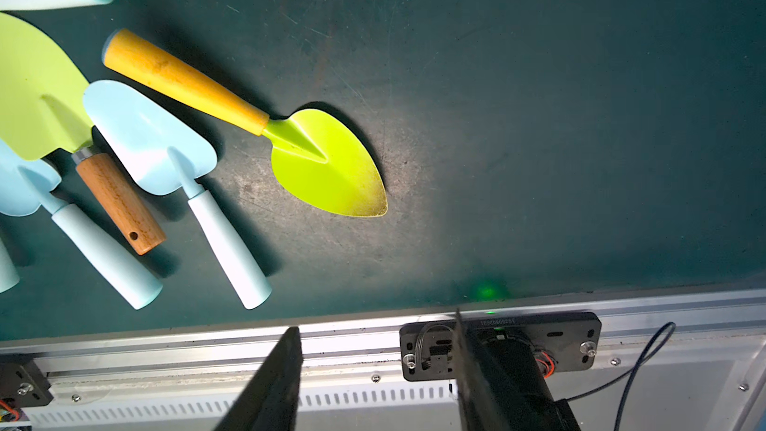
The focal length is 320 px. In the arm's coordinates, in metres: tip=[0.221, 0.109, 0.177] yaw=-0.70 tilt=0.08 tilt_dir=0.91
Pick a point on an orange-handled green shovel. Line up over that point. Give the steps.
Orange-handled green shovel: pixel (323, 166)
Spot straight below the gripper: (380, 153)
Offset right in the picture ≈ -0.046 m
Offset up in the picture ≈ -0.009 m
Picture right, in the arm's axes = (cos(yaw), sin(yaw)) = (cos(-0.70), sin(-0.70)) = (0.765, -0.644)
Picture up, in the arm's axes = (-sin(yaw), cos(yaw)) = (0.644, 0.765)
Move = offset right × picture right + offset up × picture up = -0.046 × (0.765, -0.644) + (-0.009) × (0.644, 0.765) = (-0.041, 0.023) m
New position = tip + move = (0.221, 0.109) + (-0.041, 0.023) = (0.180, 0.132) m
Length of the move = √((-0.041)² + 0.023²) = 0.047 m
Already lined up (within 0.02 m)? 0.047 ≥ 0.02, so no
